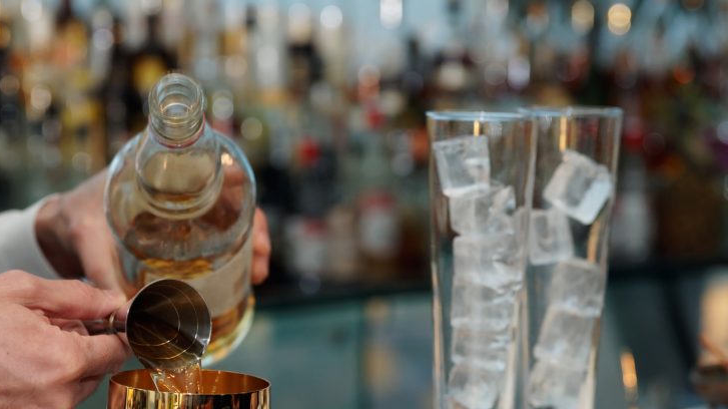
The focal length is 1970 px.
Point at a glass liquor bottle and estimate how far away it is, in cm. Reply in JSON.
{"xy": [186, 210], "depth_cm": 122.0}
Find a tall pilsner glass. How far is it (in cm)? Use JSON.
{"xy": [476, 306], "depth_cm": 120.8}
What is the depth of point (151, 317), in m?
1.111
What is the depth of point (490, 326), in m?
1.206
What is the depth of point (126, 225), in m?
1.239
